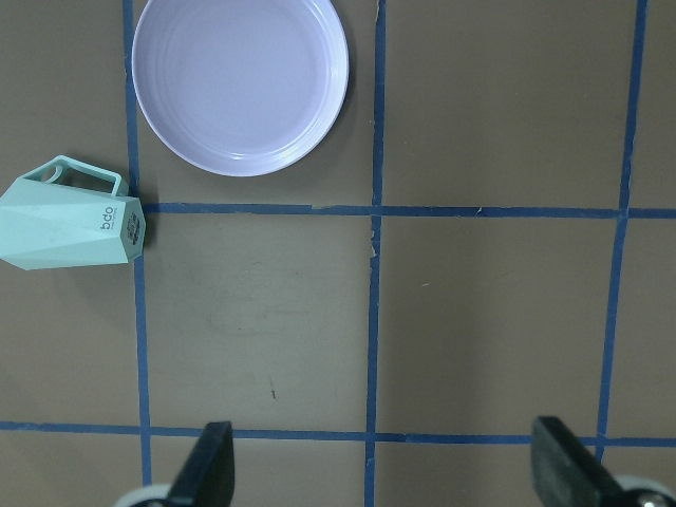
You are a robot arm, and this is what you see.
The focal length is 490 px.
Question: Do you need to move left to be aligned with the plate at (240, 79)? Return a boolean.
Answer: True

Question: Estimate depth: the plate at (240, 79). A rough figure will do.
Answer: Looks like 471 mm.

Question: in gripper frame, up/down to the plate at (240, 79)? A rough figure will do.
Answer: Looks like 190 mm up.

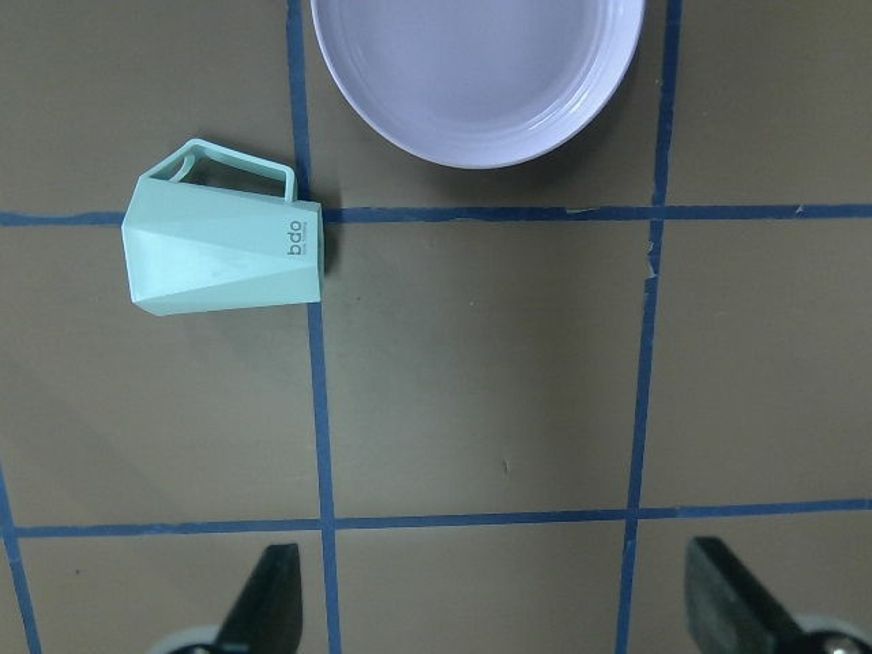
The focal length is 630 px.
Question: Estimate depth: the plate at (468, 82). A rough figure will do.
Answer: Looks like 409 mm.

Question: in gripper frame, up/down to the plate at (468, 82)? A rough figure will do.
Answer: Looks like 188 mm up.

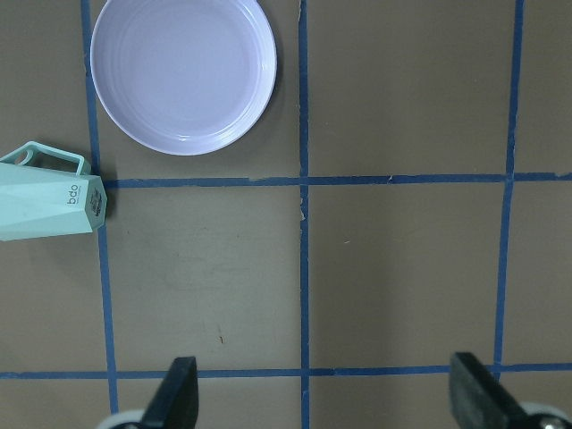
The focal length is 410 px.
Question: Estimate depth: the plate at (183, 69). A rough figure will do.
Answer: Looks like 465 mm.

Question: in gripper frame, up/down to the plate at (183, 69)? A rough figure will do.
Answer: Looks like 186 mm up.

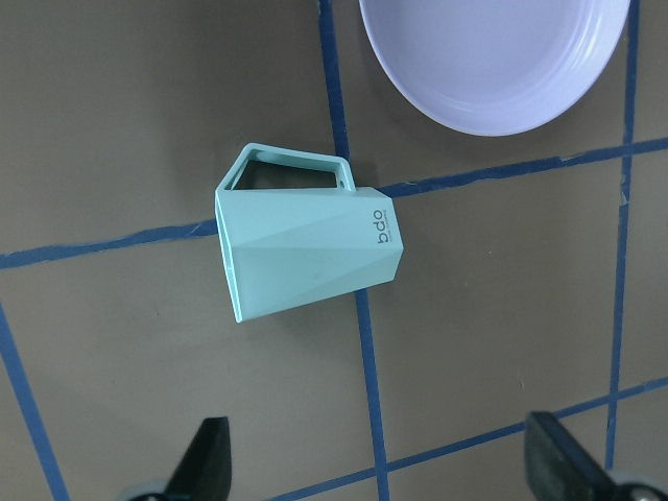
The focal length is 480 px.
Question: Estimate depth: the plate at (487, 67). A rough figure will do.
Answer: Looks like 345 mm.

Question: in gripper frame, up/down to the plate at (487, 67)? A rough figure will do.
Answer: Looks like 167 mm up.

